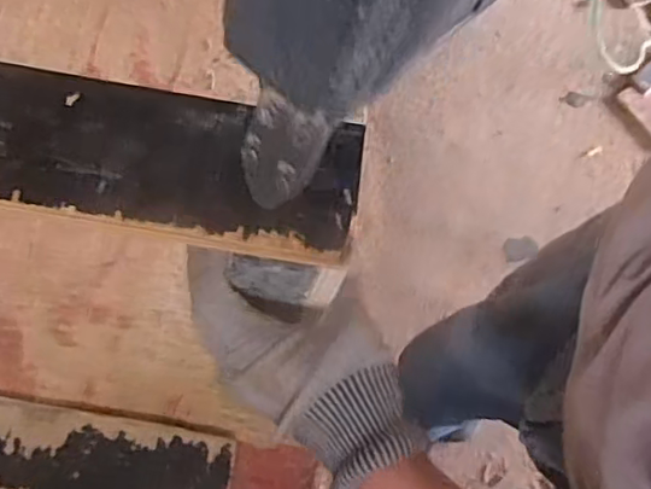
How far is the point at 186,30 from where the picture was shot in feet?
2.864

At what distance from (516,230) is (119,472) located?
3.467 ft

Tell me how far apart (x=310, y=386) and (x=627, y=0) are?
5.641 feet

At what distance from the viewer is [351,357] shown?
39.9 centimetres

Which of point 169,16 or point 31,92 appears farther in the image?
point 169,16

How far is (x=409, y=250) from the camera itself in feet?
4.911

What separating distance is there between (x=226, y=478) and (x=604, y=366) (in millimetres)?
368

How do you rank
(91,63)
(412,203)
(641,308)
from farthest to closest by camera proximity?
(412,203) > (91,63) > (641,308)

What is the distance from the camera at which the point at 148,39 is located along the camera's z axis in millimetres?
866

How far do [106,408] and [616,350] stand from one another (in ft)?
1.521

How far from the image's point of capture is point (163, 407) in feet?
2.315

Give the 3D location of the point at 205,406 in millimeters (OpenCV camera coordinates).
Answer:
(-120, 161, 711)

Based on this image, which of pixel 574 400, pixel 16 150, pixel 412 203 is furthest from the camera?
pixel 412 203

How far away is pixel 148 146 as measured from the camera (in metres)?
0.374

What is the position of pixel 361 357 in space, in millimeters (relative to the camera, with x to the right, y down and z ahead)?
(18, 62, 399)

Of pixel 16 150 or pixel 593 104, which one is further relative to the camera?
pixel 593 104

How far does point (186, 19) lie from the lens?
2.884 ft

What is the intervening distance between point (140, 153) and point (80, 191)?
0.036 meters

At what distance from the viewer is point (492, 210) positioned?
1.546 metres

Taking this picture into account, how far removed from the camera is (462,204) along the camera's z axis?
155.7 centimetres

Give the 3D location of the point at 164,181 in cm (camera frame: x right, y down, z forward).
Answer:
(-8.3, -3.2, 36.9)

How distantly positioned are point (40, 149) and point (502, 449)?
115.6cm

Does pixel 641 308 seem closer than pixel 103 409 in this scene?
Yes
